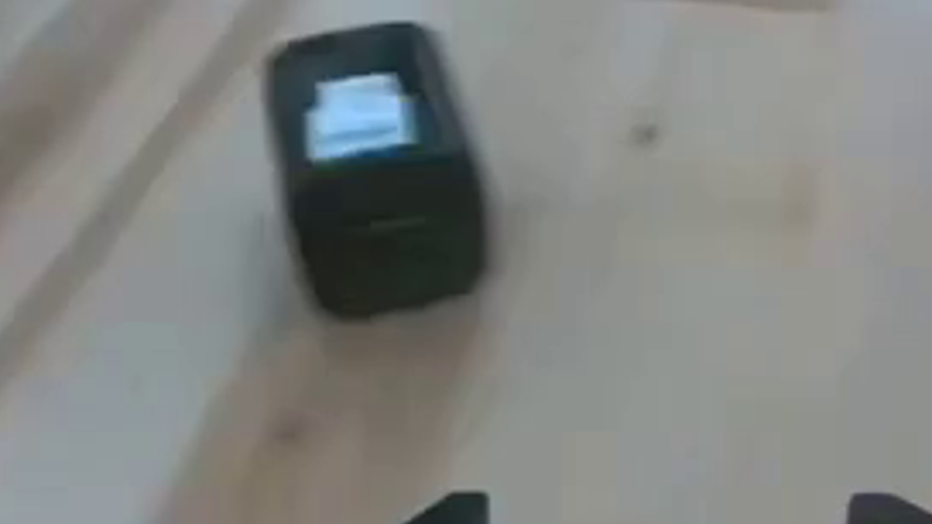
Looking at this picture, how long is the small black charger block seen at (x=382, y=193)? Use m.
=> It comes to about 0.048 meters.
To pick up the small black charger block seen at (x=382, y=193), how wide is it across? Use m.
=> It's about 0.030 meters across.
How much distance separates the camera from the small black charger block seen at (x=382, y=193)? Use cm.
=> The small black charger block seen at (x=382, y=193) sits about 17.5 centimeters away.
